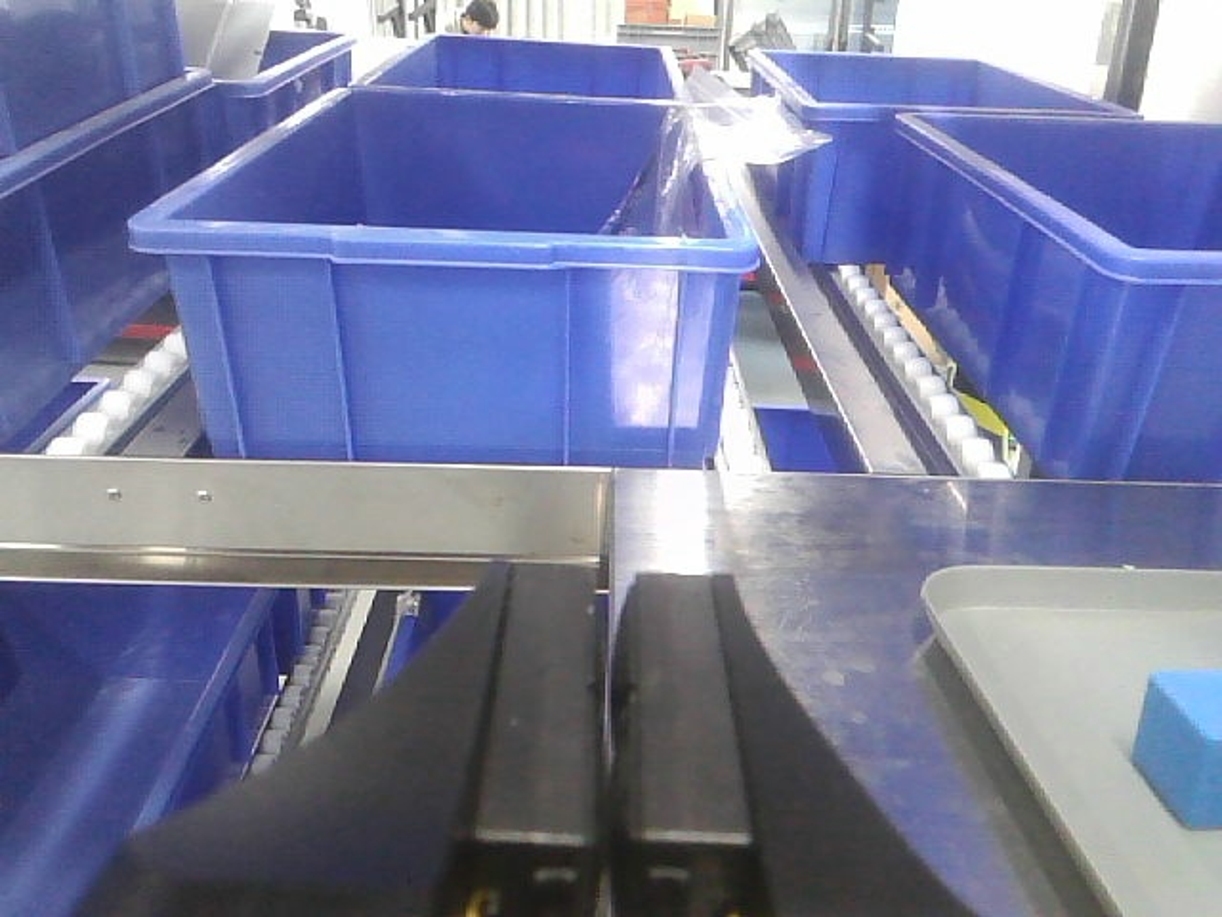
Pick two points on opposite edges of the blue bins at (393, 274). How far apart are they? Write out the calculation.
Real span ≈ 31.8 cm
Edge pixels: (171, 268), (738, 284)
Apparent span = √((738 − 171)² + (284 − 268)²) = 567 px
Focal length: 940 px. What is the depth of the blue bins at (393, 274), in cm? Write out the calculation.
Depth = focal length × real span / apparent span = 940 × 31.8 / 567 = 52.7 cm
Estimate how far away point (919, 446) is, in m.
0.720
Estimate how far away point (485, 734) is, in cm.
8.2
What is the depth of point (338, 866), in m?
0.060
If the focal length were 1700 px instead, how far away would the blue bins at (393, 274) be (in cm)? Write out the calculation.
Depth = focal length × real span / apparent span = 1700 × 31.8 / 567 = 95.3 cm
